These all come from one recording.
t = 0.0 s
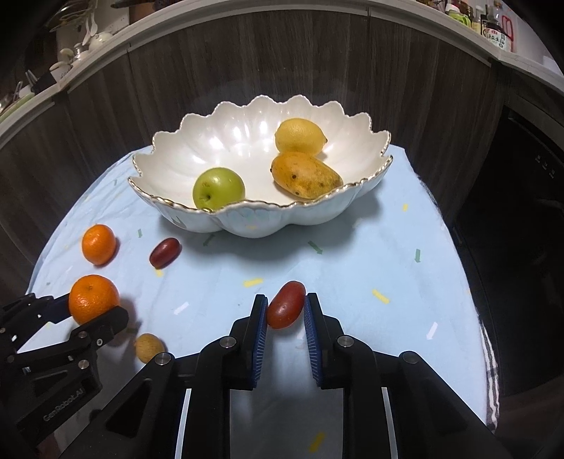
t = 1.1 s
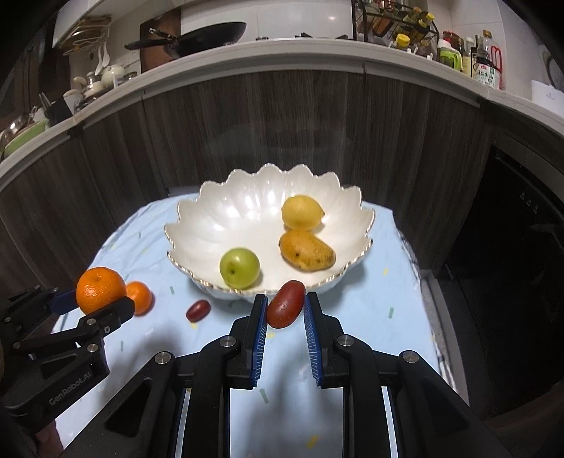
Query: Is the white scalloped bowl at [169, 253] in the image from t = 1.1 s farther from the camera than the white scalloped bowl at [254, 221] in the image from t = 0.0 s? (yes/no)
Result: yes
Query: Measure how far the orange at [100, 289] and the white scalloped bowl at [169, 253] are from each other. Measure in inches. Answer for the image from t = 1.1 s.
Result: about 4.4 inches
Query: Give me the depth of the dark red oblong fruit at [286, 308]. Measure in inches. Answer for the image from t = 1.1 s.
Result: about 4.4 inches
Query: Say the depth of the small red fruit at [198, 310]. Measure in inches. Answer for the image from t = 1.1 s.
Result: about 9.2 inches
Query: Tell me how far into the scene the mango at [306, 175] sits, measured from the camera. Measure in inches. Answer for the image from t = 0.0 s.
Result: about 7.7 inches
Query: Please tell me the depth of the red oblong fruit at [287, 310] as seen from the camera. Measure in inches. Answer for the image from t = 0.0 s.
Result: about 4.4 inches
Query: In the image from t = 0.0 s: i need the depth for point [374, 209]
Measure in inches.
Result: about 8.2 inches
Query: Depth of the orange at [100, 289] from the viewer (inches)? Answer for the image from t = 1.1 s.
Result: about 4.5 inches
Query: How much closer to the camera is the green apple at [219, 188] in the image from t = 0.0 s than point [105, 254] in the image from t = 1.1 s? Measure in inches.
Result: 5.6 inches
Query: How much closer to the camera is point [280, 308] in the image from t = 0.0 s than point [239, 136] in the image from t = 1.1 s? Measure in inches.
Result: 15.3 inches
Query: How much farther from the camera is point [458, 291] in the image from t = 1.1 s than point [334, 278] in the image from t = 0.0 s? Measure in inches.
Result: 15.4 inches
